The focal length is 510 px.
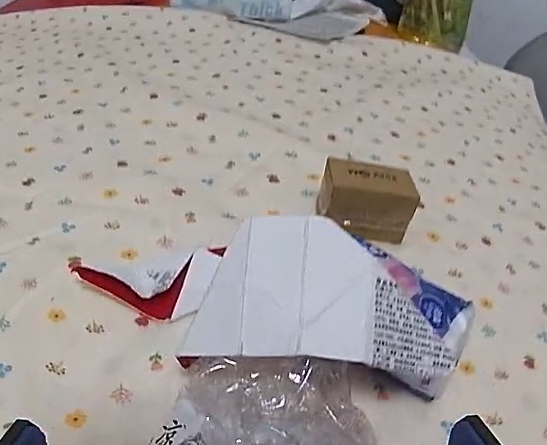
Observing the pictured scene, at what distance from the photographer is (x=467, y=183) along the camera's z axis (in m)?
0.33

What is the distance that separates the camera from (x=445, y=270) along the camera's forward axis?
252 mm

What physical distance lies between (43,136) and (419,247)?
0.790ft

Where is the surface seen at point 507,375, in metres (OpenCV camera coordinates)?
(0.106, 0.066, 0.202)

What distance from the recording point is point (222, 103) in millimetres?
364

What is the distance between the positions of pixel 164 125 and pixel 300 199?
0.368 feet

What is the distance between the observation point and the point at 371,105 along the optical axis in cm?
39.8

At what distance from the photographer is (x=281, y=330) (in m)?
0.15

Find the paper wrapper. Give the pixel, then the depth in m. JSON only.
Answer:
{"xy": [295, 307], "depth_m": 0.151}

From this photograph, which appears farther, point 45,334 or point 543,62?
point 543,62

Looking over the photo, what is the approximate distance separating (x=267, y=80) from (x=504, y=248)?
9.31 inches

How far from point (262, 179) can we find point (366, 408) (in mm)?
151

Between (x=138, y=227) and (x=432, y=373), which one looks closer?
(x=432, y=373)

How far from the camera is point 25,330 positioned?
0.605 feet

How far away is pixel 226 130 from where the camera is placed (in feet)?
1.08

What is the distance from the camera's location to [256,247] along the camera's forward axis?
0.533 ft

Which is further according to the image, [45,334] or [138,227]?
[138,227]

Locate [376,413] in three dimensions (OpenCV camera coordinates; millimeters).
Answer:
(40, 71, 179)
